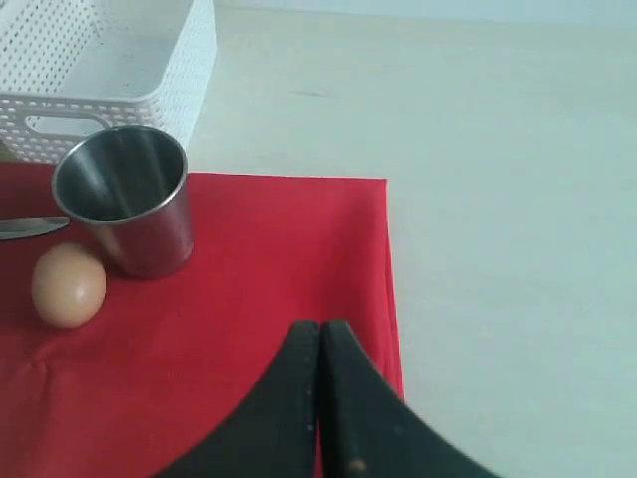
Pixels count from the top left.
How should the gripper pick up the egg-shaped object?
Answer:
Gently, with a light squeeze.
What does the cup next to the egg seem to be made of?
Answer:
The cup seems to be made of shiny metal.
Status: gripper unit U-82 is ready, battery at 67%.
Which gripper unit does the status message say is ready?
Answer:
The status message says unit U-82 is ready.
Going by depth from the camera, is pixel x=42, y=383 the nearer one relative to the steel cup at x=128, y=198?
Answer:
Yes.
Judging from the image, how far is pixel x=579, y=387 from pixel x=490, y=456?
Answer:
Approx. 7.5 centimetres.
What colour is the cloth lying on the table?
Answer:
The cloth is red.
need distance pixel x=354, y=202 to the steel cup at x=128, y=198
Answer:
Approx. 16.3 centimetres.
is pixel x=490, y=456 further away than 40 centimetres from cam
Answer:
No.
